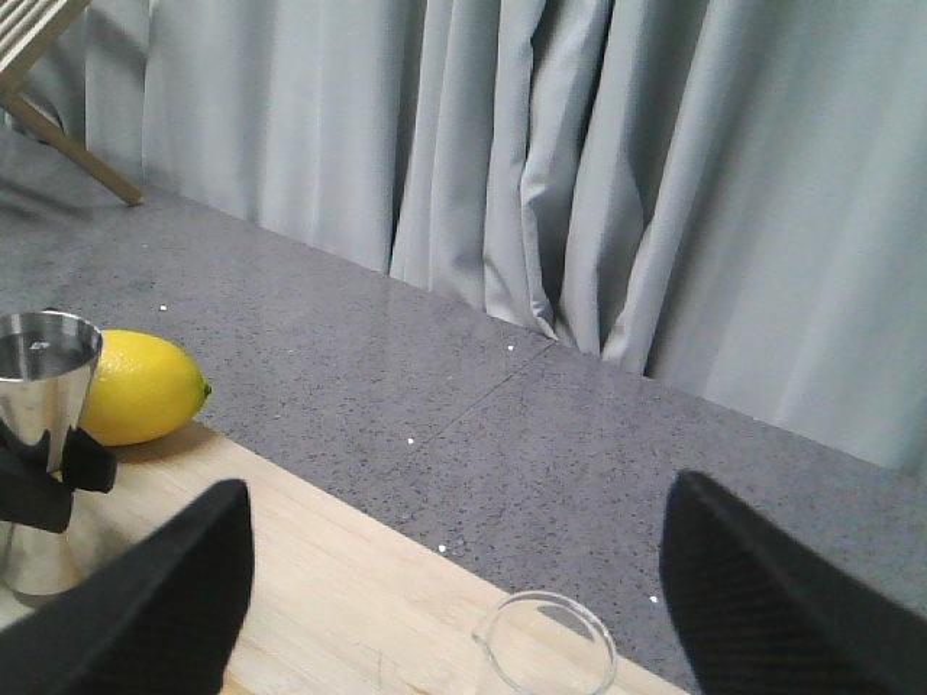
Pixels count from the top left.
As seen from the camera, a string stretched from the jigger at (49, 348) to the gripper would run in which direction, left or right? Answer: Right.
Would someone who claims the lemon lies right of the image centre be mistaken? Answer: Yes.
